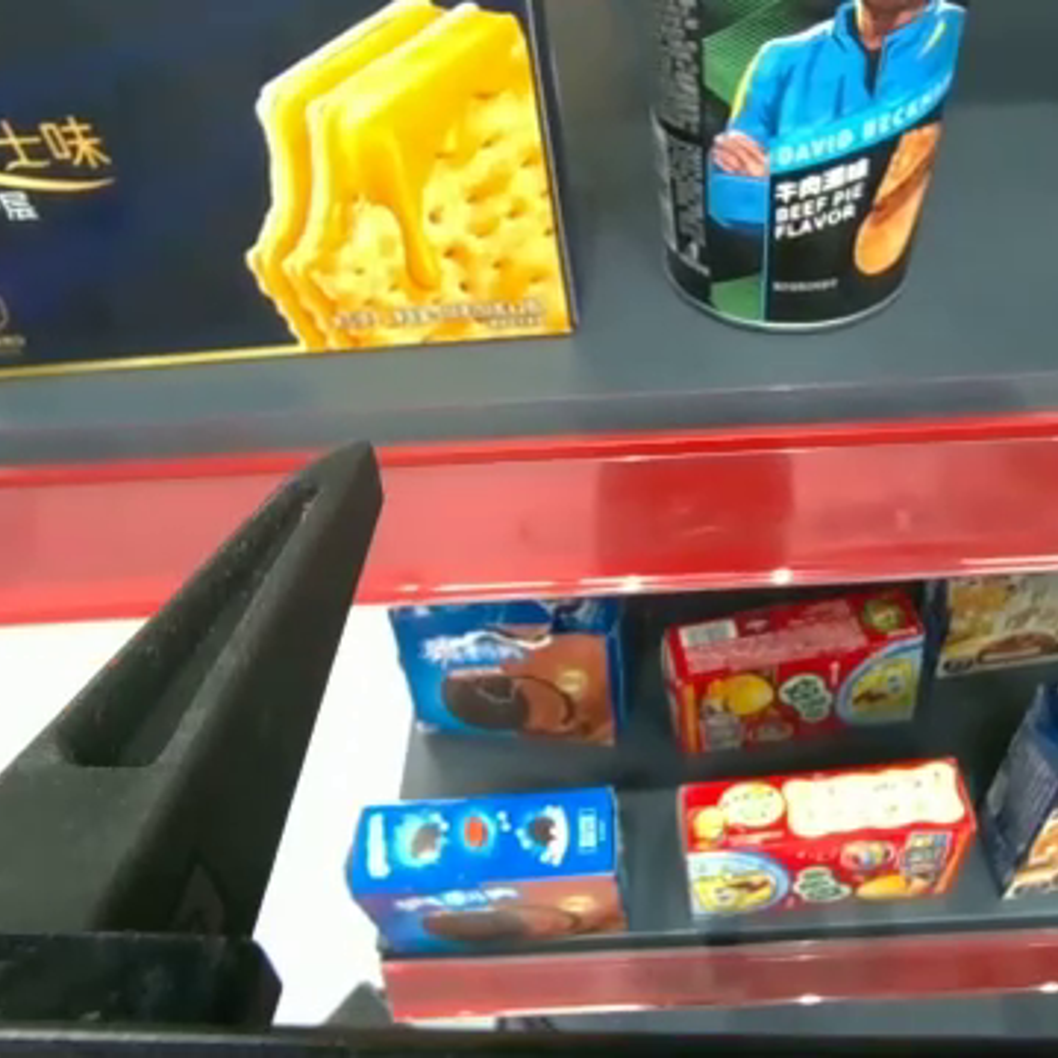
- the red can near (815, 839) major axis length: 16 centimetres.
- line length the wafer box near (151, 180) to the red can near (815, 839): 44 centimetres.
